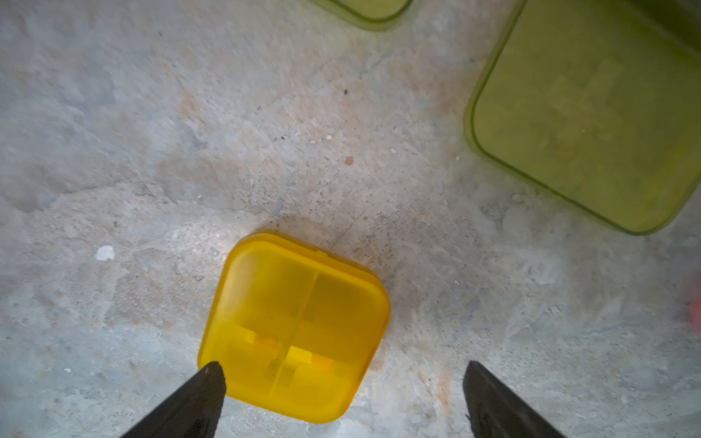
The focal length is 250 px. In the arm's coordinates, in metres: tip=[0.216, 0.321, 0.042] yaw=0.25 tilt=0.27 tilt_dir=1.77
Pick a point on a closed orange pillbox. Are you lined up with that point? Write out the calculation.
Closed orange pillbox: pixel (296, 325)
Spot straight below the gripper: (340, 352)
Error right in the image ≈ -0.019 m
Error up in the image ≈ 0.012 m
Image right, in the arm's axes = (cos(yaw), sin(yaw)) = (cos(0.25), sin(0.25)) = (0.969, 0.247)
Image up, in the arm's axes = (-sin(yaw), cos(yaw)) = (-0.247, 0.969)
Move = error right · image right + error up · image up = -0.019 · (0.969, 0.247) + 0.012 · (-0.247, 0.969) = (-0.021, 0.007) m
New position = tip + move = (0.216, 0.321) + (-0.021, 0.007) = (0.195, 0.328) m
Length of the move = √((-0.021)² + 0.007²) = 0.022 m
Lined up (within 0.02 m)? 0.022 ≥ 0.02, so no
